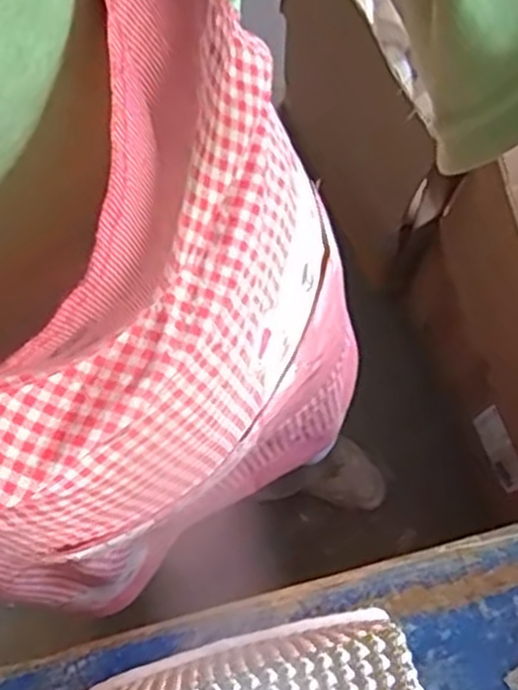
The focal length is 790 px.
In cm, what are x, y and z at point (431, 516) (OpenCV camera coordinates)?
(28.1, 28.6, 128.7)

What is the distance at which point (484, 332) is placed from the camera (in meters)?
1.117

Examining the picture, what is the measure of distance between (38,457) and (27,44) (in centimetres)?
17.5

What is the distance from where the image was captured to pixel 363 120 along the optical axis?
111.6 centimetres

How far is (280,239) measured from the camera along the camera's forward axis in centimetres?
44.3

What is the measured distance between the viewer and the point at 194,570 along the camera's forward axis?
4.152 feet

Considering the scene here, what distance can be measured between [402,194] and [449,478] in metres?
0.459

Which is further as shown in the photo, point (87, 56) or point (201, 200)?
point (201, 200)

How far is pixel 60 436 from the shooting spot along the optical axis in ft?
1.073

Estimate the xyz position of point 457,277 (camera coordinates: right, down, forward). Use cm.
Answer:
(28.6, -9.1, 118.6)

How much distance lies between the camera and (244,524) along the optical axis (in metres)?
1.320

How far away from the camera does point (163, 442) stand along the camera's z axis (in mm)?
390

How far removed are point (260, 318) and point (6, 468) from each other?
0.552ft

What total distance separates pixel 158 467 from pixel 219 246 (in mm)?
117

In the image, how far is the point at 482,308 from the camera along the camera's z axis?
110.5 cm

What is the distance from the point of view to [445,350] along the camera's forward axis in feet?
4.285

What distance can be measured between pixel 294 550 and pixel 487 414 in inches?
15.16

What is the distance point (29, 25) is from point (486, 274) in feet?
3.065

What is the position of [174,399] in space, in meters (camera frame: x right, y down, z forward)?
(-0.041, 0.028, 0.379)
